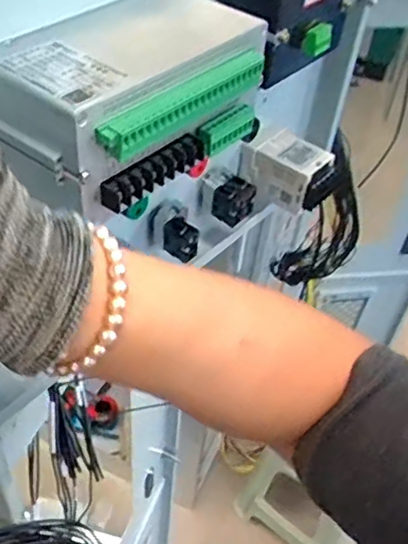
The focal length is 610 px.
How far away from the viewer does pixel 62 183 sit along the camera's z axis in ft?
0.984

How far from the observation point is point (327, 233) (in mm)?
1679

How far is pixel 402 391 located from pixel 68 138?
199 millimetres

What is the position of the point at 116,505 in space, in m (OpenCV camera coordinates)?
(-0.308, 0.825, 2.082)

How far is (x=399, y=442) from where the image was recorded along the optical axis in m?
0.281

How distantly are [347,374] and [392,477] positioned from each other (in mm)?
54

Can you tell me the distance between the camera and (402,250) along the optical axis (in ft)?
7.175

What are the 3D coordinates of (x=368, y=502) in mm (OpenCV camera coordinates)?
(78, 109, 283)

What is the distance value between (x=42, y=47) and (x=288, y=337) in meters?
0.191

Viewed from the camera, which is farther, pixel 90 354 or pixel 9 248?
pixel 90 354

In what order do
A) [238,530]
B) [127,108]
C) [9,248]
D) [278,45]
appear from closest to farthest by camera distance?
[9,248] → [127,108] → [278,45] → [238,530]

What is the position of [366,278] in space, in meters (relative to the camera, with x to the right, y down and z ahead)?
(0.603, 0.027, 2.289)

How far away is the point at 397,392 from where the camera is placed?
293 mm

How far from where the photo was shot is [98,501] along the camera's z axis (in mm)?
2094

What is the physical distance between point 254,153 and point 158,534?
1615 millimetres

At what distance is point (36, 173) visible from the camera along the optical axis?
11.95 inches

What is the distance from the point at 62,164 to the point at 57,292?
11.1 cm

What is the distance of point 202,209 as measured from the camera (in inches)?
22.34

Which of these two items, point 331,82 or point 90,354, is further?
point 331,82

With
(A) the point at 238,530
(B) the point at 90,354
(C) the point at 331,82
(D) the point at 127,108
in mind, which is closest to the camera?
(B) the point at 90,354

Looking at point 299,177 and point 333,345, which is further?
point 299,177

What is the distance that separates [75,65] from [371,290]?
2174mm

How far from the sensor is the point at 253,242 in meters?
1.680
